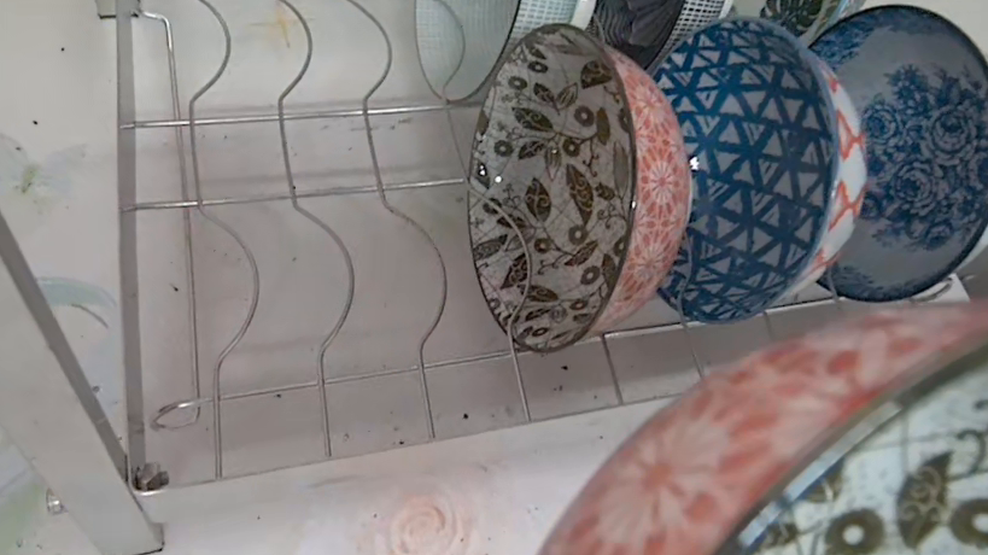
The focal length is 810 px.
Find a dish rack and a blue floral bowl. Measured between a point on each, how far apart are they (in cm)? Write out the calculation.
Dish rack: at (320, 340), depth: about 35.8 cm
Blue floral bowl: at (738, 79), depth: about 32.6 cm
Difference across the image: about 20.2 cm
Depth difference = 35.8 - 32.6 = 3.2 cm
Distance = sqrt(difference across the image^2 + depth difference^2) = sqrt(20.2^2 + 3.2^2) = 20.5 cm
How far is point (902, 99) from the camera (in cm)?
38.1
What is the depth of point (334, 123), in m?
0.419
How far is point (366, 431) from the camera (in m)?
0.340
